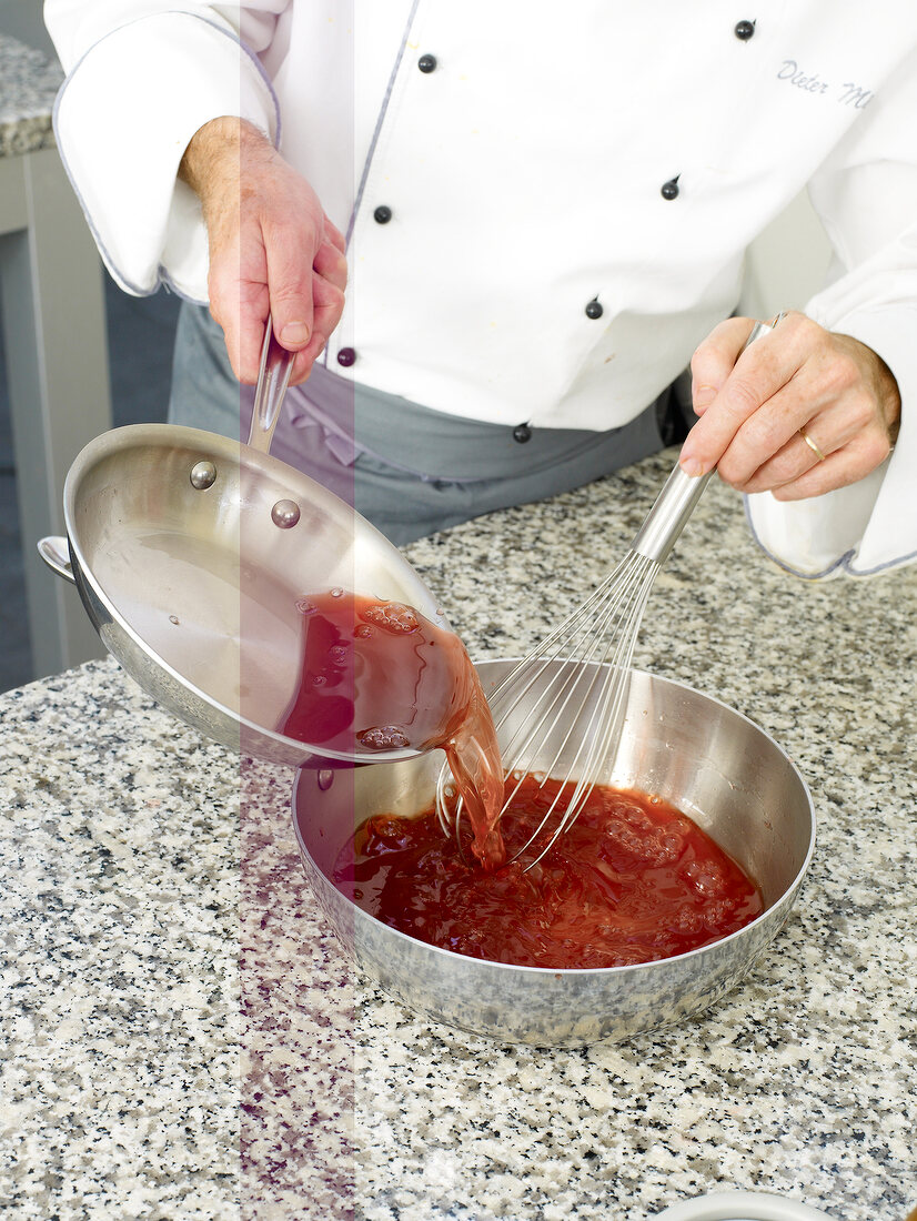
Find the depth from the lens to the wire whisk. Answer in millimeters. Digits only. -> 886
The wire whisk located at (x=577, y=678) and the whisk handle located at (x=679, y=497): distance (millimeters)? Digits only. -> 106
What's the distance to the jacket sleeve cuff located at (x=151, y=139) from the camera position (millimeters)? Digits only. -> 988
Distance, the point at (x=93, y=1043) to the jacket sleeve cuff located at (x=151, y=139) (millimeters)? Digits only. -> 482
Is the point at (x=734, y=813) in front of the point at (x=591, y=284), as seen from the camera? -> Yep.
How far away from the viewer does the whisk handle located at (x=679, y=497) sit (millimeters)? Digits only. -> 833
